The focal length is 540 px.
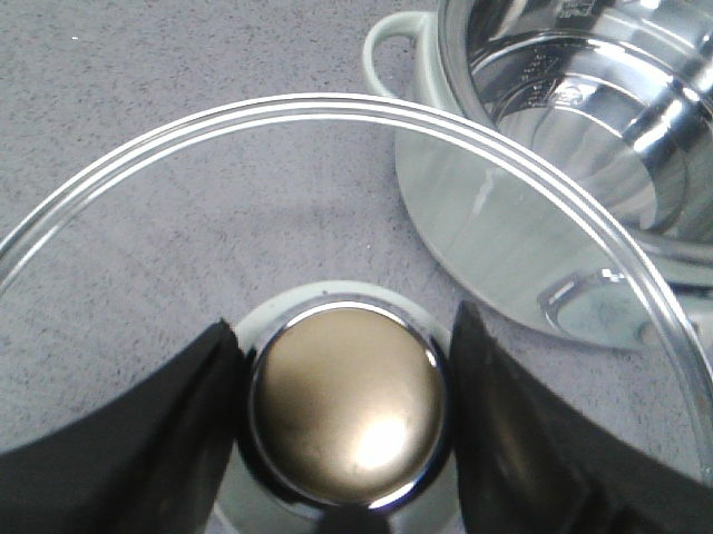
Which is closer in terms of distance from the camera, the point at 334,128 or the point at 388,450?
the point at 388,450

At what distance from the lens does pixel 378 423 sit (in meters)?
0.106

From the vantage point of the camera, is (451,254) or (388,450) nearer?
(388,450)

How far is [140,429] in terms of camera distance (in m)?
0.074

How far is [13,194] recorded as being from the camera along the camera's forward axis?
0.361 meters

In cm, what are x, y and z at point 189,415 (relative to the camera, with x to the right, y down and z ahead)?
(-2.6, 2.7, 8.7)

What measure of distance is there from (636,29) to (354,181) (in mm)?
216

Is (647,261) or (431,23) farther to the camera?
(431,23)

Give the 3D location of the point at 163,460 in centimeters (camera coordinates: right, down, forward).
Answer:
(-2.7, 3.0, 7.7)

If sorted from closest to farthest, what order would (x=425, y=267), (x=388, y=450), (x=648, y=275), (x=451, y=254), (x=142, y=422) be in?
(x=142, y=422) → (x=388, y=450) → (x=648, y=275) → (x=451, y=254) → (x=425, y=267)

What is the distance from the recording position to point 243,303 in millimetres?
341

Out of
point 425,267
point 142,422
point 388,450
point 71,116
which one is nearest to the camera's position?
point 142,422

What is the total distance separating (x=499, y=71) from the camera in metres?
0.385

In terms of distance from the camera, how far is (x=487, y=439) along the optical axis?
0.095m

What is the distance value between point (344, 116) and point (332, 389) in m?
0.106

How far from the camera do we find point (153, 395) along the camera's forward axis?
3.31 inches

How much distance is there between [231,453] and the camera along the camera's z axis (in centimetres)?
11.0

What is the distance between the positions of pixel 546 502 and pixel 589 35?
37.9 cm

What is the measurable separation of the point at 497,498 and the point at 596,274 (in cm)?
18.1

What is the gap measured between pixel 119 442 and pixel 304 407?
41 millimetres

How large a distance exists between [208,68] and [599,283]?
1.057 ft

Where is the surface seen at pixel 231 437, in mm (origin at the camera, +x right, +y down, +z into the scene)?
(-25, 39, 109)

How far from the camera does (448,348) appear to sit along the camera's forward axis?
0.122m
